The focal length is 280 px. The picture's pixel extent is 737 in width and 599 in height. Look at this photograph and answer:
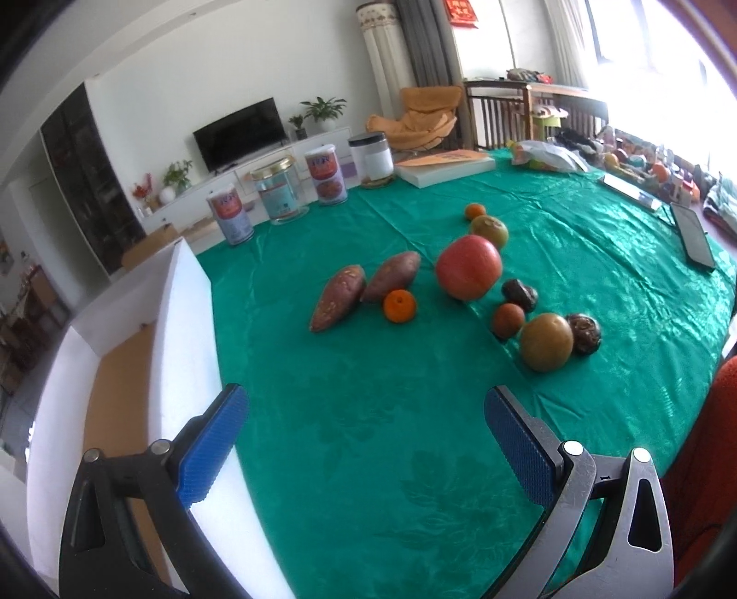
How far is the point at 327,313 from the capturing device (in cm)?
28.5

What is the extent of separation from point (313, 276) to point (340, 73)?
9.627 feet

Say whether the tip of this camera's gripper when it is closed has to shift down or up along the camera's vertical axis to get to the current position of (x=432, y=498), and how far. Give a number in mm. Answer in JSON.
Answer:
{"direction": "down", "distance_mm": 99}

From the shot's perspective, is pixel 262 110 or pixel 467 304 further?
pixel 262 110

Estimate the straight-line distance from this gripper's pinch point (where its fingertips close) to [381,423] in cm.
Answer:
10.3

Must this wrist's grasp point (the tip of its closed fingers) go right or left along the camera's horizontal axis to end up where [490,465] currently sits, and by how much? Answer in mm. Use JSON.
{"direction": "right", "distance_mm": 89}

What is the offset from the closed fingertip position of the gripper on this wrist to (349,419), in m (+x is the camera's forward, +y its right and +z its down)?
(0.091, -0.013, 0.059)

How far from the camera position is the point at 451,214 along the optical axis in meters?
0.430

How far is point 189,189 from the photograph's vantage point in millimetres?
2296

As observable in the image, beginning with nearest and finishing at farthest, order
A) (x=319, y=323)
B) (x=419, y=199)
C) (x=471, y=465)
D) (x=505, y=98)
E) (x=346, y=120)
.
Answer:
(x=471, y=465)
(x=319, y=323)
(x=419, y=199)
(x=505, y=98)
(x=346, y=120)

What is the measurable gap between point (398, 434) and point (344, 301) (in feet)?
0.472

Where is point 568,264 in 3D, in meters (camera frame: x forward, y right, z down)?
(0.289, 0.255, -0.052)

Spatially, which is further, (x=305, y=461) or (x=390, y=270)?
(x=390, y=270)

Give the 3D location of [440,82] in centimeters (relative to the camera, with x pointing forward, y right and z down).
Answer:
(193.7, 68.5, -202.7)

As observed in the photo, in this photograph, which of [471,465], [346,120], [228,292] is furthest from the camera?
[346,120]

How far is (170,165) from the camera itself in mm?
2137

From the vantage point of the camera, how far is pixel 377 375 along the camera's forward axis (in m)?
0.247

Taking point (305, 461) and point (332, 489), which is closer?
point (332, 489)

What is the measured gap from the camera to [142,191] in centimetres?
210.5

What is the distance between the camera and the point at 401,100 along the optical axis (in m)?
2.117

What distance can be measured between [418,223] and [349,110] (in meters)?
2.770

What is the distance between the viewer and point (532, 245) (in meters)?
0.329

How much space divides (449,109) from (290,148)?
151.5 cm

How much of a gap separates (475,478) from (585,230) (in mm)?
383

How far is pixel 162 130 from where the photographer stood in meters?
1.876

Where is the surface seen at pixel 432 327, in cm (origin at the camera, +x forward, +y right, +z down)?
(27.3, 6.6, 2.2)

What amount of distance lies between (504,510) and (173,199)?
3189 millimetres
